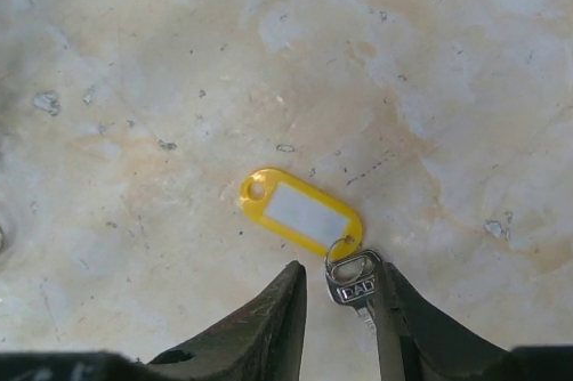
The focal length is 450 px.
how wide the yellow-tagged key is?
2.2 cm.
From end to end, how long is the yellow-tagged key?
4.9 cm.
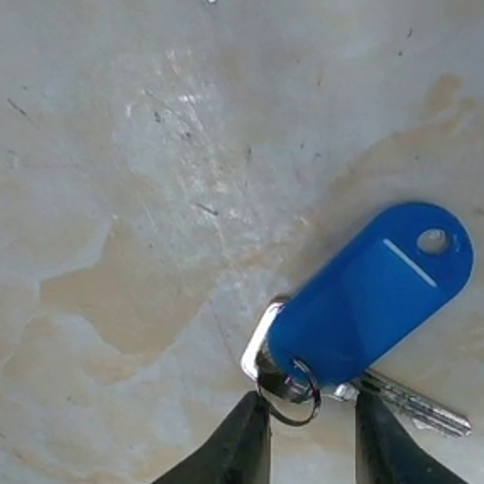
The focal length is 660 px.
how wide the blue key is?
2.1 cm.
From end to end, how long is the blue key?
4.8 cm.
